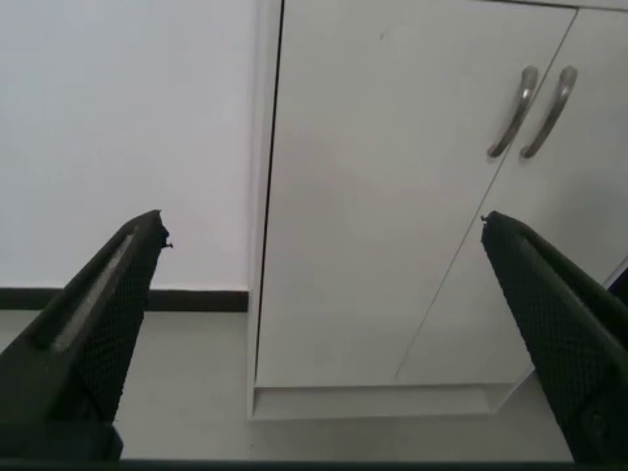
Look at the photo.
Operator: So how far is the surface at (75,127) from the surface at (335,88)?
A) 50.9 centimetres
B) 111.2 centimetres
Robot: A)
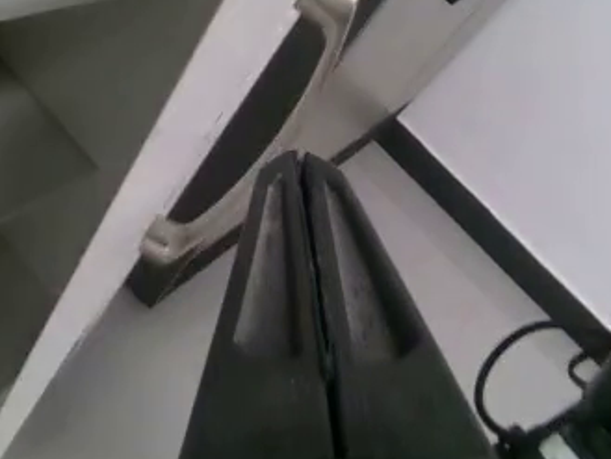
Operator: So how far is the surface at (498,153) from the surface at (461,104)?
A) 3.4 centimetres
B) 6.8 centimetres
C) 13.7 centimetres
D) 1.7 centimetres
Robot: C)
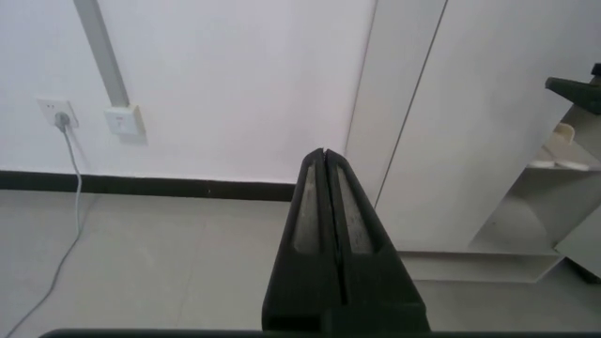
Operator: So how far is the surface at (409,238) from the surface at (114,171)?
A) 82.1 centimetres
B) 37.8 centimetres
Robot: A)
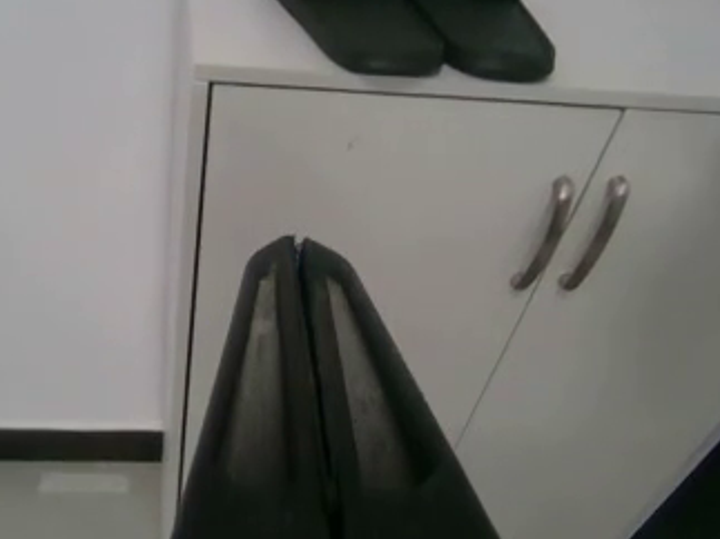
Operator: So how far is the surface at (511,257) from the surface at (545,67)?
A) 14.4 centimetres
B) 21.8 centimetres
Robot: A)
